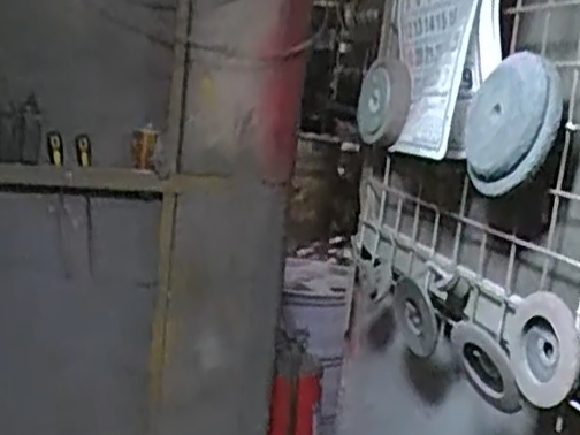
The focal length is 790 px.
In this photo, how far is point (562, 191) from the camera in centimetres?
70.0

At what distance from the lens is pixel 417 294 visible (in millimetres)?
898

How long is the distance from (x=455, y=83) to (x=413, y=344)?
1.101ft

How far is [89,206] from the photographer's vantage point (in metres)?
1.533

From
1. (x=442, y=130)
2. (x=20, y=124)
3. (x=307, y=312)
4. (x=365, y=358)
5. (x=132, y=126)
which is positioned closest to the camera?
(x=442, y=130)

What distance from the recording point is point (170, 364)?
5.037 ft

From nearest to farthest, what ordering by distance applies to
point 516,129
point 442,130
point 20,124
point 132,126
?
point 516,129
point 442,130
point 20,124
point 132,126

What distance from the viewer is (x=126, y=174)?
1528mm

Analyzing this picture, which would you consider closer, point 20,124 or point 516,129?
point 516,129

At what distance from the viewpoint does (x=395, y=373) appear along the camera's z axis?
1055 mm

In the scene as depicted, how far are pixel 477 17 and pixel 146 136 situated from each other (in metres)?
0.911

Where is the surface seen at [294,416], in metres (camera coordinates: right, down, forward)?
(0.009, 0.425, 1.702)

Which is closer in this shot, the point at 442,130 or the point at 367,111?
the point at 442,130

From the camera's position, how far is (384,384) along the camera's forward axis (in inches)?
42.72

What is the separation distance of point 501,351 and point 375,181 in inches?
15.13

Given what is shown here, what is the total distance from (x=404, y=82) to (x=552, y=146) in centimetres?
32.6

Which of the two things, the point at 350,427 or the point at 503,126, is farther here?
the point at 350,427

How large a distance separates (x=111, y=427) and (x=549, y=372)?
111.9 centimetres

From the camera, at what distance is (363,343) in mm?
1158

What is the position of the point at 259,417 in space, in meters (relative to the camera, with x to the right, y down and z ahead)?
(-0.063, 0.414, 1.646)

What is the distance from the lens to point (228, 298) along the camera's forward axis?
1.514 meters

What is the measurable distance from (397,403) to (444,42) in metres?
0.466

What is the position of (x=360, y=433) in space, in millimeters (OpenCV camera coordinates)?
(102, 310, 1142)
